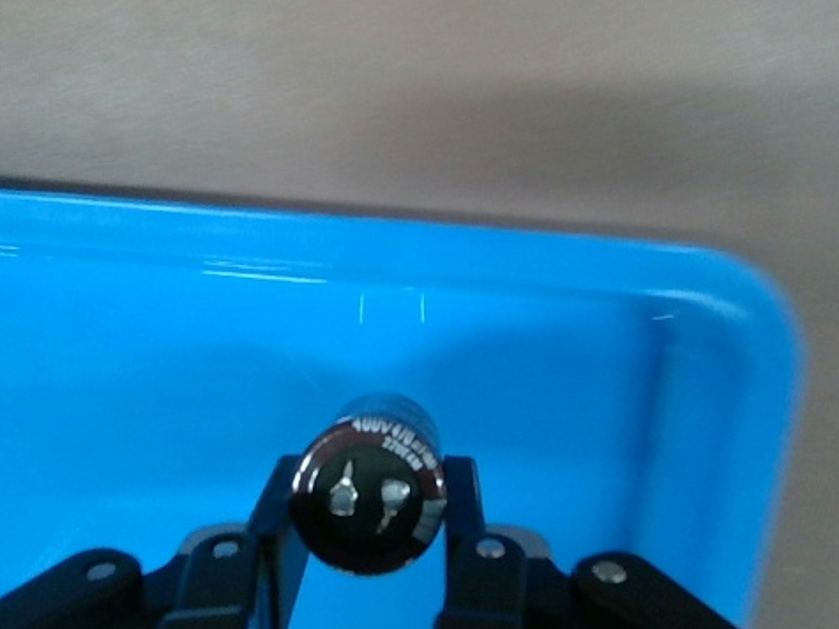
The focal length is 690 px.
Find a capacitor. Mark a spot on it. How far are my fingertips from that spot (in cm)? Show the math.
Where the fingertips would meet: pixel (374, 521), depth ≈ 16.4 cm
Capacitor: pixel (371, 477), depth ≈ 12.9 cm
Forward = object depth - fingertip depth = 12.9 - 16.4 = -3.5 cm
Right of the fingertips ≈ 0.2 cm
Down from the fingertips ≈ -2.2 cm
Straight-line distance = √(forward² + right² + down²) = √((-3.5)² + 0.2² + (-2.2)²) = 4.1 cm
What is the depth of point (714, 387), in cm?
19.7
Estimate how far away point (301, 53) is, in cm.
19.6
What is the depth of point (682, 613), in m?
0.099
